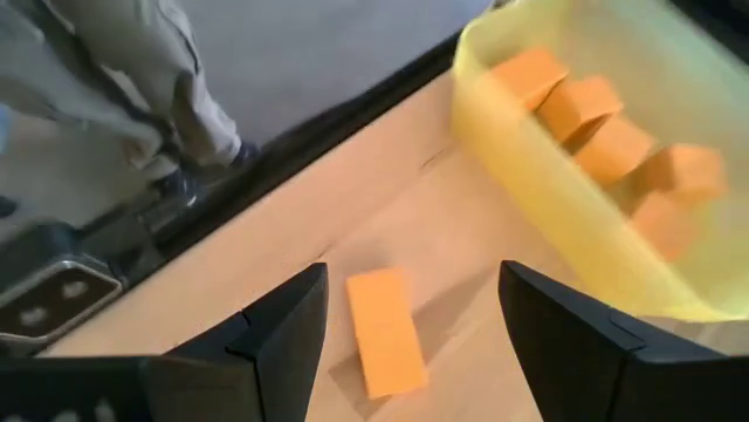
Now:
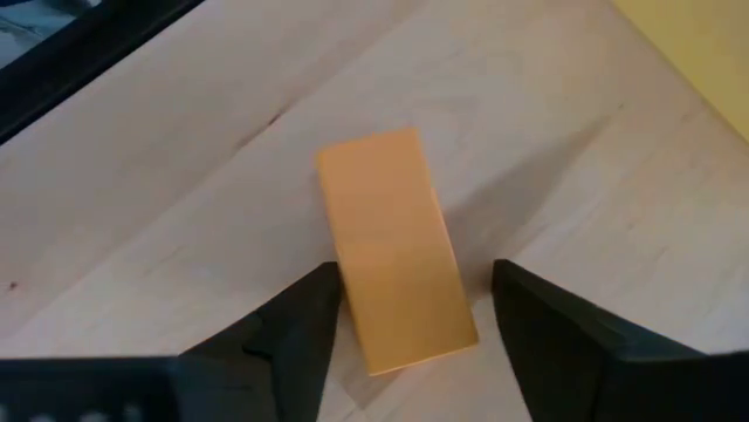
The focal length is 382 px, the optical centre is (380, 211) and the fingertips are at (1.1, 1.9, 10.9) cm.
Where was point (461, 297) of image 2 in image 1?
[420, 360]
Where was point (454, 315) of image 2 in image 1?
[415, 370]
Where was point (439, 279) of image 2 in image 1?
[409, 348]
